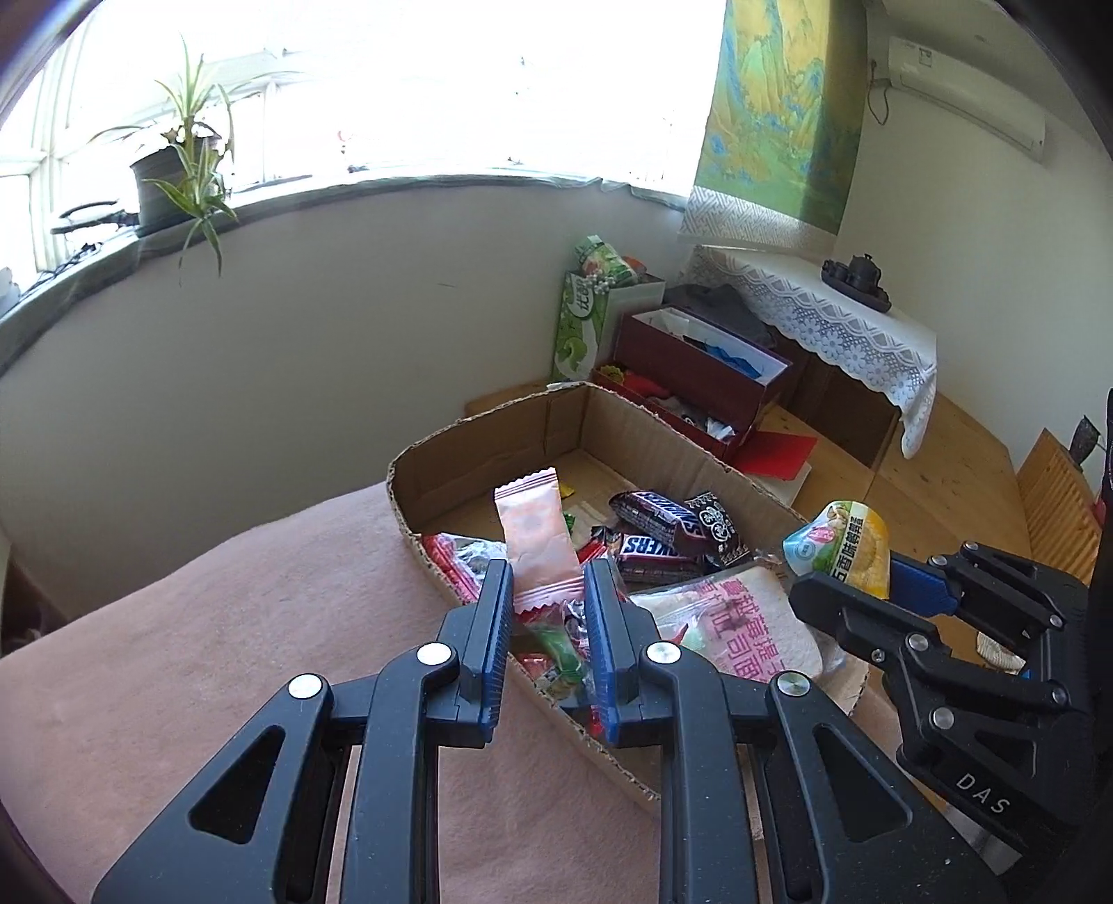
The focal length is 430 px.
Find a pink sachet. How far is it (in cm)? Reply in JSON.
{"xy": [542, 560], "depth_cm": 12.7}
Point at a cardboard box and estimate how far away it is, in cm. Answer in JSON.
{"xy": [604, 444], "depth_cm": 32.7}
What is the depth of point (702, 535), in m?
0.241
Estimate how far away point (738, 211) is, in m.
0.984
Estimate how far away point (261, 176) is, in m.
0.795
